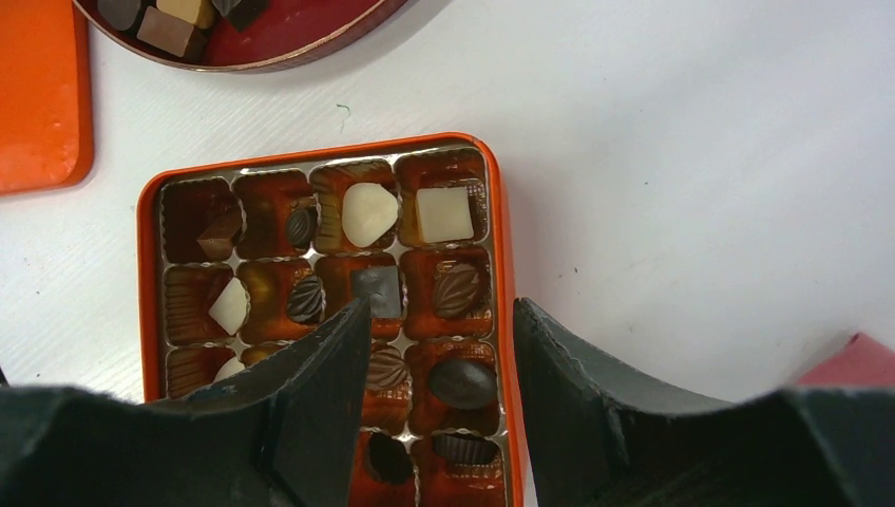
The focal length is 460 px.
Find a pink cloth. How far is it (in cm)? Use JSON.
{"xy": [862, 364], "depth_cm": 20.7}
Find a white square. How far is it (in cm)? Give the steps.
Position in the image: (442, 203)
Edge pixels: (442, 188), (447, 240)
Span in the image = √((447 - 442)² + (240 - 188)²) = 52 px
True span ≈ 2.7 cm
Depth = focal length · true span / span in the image = 460 · 2.7 / 52 = 23.9 cm
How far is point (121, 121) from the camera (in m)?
0.30
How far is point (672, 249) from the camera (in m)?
0.23
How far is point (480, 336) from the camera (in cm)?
23.1
